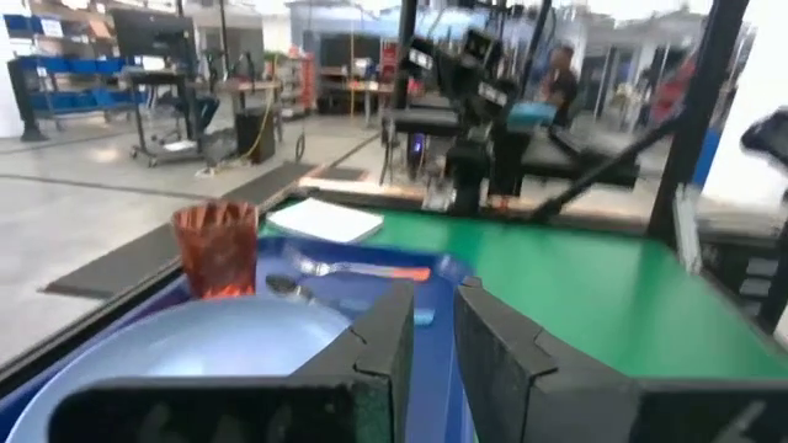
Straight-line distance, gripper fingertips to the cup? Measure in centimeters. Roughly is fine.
It measures 39cm.

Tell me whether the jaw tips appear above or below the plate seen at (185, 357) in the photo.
In the photo, the jaw tips are above the plate seen at (185, 357).

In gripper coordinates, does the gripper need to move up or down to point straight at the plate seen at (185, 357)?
Move the gripper down.

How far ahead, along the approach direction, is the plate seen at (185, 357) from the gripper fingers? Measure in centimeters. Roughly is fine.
About 22cm, forward only.

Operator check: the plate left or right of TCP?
Going by the photo, left.

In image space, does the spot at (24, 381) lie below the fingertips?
Yes.

